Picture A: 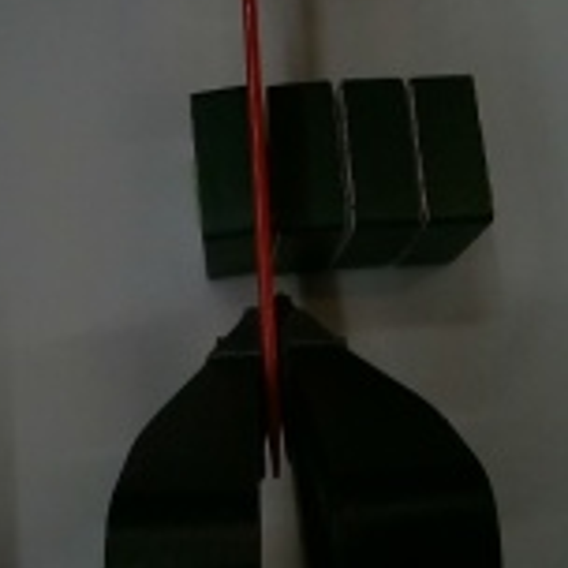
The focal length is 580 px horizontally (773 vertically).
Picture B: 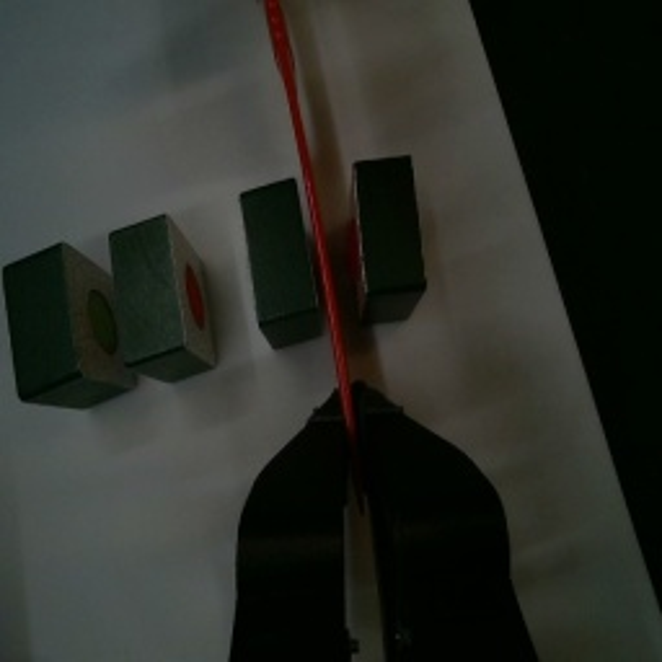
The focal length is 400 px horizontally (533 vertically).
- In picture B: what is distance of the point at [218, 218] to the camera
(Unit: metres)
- About 0.155 m.
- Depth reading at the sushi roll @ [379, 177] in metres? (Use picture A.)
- Somewhere near 0.152 m.
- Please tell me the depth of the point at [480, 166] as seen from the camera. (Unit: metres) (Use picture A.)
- Estimated at 0.155 m.
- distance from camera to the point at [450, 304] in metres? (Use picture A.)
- 0.187 m from the camera.
